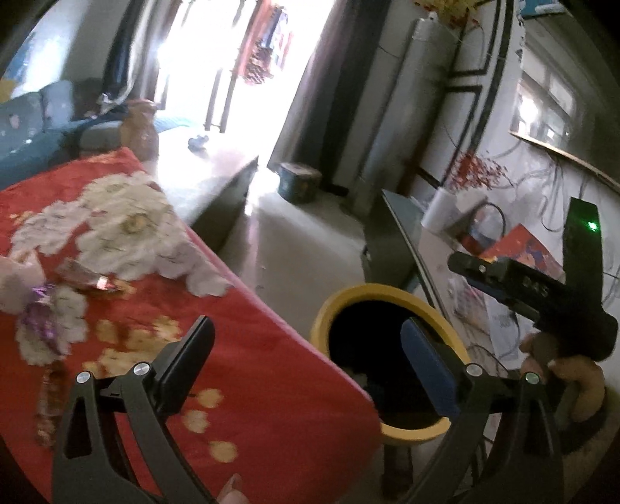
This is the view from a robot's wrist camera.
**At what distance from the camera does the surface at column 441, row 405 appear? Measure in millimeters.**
63 mm.

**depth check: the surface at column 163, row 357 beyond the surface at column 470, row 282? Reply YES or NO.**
NO.

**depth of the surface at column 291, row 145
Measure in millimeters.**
1806 mm.

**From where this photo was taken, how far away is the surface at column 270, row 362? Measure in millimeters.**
172 mm.

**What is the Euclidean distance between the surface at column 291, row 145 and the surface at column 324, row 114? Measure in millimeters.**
371 mm.

